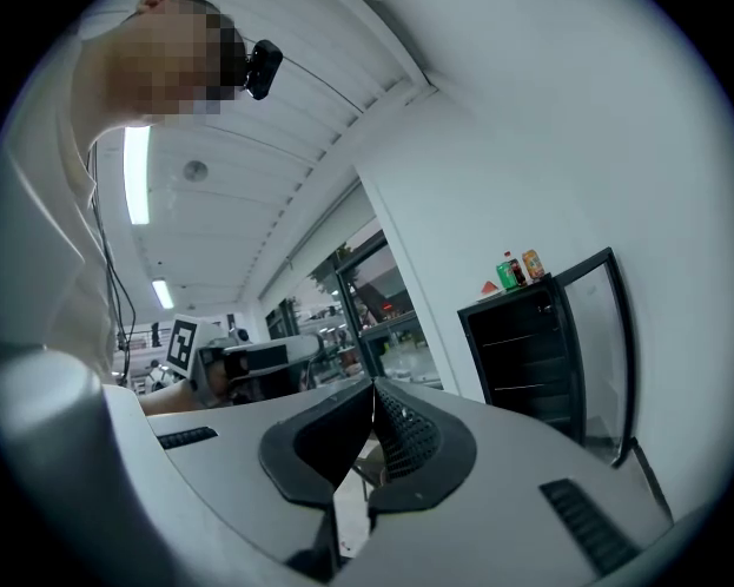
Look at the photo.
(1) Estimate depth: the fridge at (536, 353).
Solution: 48.2 centimeters
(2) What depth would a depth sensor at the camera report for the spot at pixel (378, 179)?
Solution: 128.5 centimeters
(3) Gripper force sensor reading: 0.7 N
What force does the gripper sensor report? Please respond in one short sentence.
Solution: The gripper force sensor reports 0.7 N.
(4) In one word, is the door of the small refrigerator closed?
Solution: Open
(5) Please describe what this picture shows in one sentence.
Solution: A fisheye view over a gripper shows a person with a pixelated face on the left, and a small appliance with drinks on top of it against a wall on the right.
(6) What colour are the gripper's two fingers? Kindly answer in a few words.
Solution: Black or dark grey
